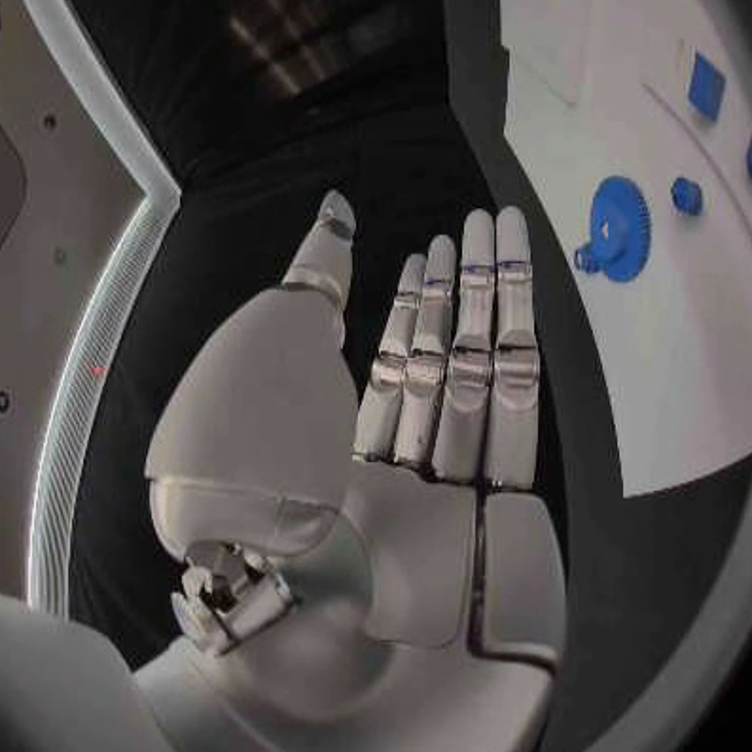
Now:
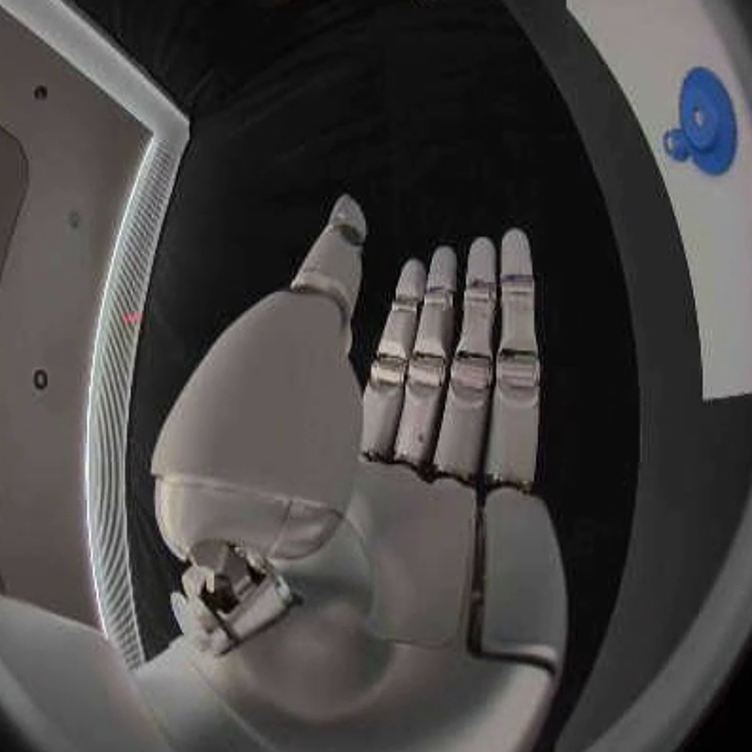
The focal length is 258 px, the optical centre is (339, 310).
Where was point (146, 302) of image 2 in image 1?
[114, 360]
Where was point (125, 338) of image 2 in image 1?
[89, 390]
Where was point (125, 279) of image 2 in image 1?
[97, 331]
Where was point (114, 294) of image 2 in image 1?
[84, 343]
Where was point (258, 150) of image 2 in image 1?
[239, 247]
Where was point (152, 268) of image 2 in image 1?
[125, 327]
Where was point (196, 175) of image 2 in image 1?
[179, 249]
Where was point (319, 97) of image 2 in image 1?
[304, 208]
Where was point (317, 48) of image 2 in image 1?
[310, 153]
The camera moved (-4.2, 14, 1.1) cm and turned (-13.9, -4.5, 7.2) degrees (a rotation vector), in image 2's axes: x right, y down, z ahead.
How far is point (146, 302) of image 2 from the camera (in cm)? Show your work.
In image 1: (114, 360)
Lens distortion: too large to triangulate
Depth by eye: about 136.2 cm
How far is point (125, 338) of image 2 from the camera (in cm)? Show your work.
In image 1: (89, 390)
Lens distortion: too large to triangulate
Depth by eye: about 125.8 cm
